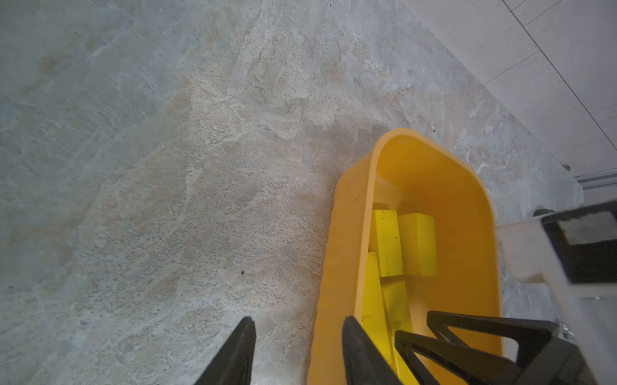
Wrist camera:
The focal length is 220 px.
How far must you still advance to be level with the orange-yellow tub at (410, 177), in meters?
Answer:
0.154 m
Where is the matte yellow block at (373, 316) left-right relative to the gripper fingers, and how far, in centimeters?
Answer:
right by 6.1 cm
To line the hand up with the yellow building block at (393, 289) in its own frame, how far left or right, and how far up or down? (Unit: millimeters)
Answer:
right by 85 mm; down by 69 mm
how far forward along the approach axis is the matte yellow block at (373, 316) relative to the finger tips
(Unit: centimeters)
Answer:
5.7 cm
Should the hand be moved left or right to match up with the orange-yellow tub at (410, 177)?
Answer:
right
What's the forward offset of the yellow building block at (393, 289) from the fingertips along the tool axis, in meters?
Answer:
0.080 m
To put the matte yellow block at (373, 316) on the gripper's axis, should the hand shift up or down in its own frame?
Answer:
down
